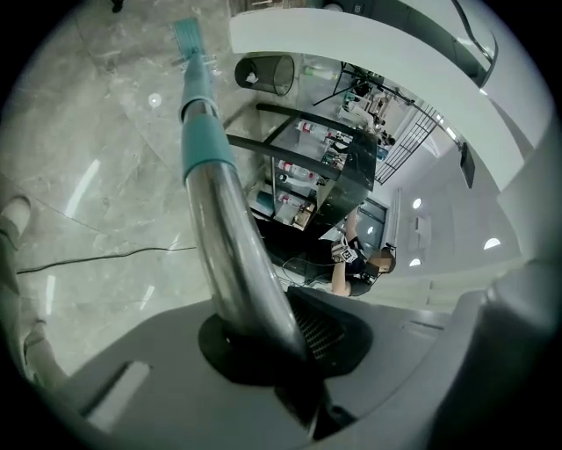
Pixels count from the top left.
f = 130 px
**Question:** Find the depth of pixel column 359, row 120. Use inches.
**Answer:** 90.2 in

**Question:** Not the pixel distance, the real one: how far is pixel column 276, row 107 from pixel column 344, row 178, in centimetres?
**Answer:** 73.3 cm

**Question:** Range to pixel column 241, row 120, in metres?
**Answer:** 0.740 m

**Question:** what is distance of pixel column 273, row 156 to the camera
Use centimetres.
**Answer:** 57.3 cm

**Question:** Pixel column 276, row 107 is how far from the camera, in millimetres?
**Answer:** 741 mm

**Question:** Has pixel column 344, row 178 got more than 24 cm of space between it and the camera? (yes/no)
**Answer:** yes

